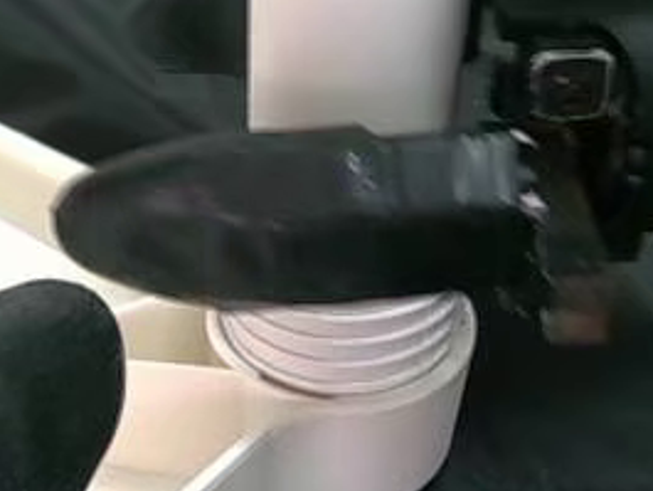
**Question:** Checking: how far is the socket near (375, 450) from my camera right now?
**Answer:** 21.9 cm

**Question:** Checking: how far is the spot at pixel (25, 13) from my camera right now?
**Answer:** 37.2 cm

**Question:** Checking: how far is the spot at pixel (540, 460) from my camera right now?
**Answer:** 25.5 cm

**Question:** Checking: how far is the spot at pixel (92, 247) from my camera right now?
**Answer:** 15.8 cm

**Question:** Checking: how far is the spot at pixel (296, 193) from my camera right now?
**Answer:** 14.4 cm

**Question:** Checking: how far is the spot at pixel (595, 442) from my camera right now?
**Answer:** 26.0 cm

